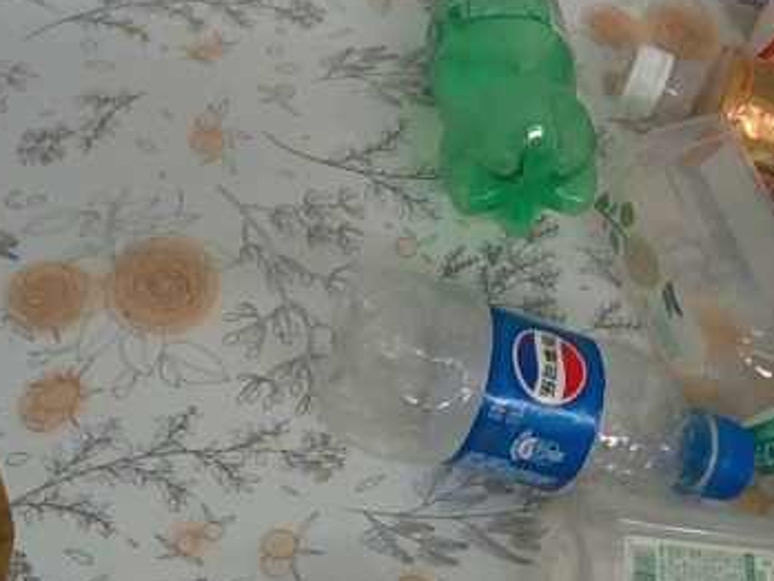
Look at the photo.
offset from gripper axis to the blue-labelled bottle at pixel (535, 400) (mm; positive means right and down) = (32, 115)
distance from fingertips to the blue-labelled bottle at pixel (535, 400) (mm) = 191
